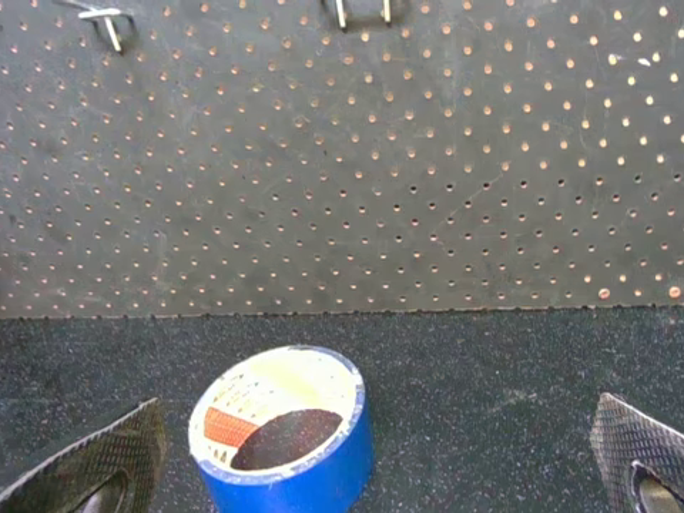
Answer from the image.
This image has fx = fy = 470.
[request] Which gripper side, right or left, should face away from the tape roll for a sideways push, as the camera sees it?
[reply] right
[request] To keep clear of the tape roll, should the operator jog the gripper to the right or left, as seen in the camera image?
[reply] right
